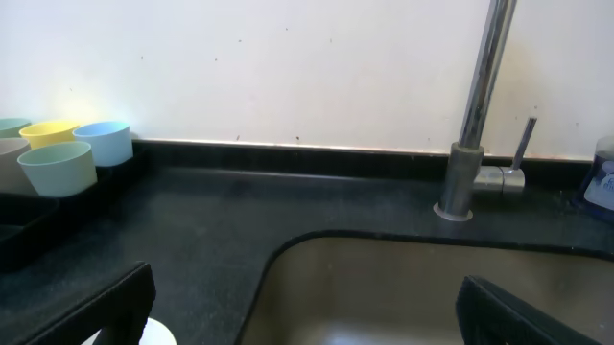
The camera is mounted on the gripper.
1. To increase the gap between the faucet and the cup by moving only the faucet, do I sweep it left or right in the image?
Right.
2. Using column numbers that increase to the right, is the column of the cup the smaller number compared with the faucet?
Yes.
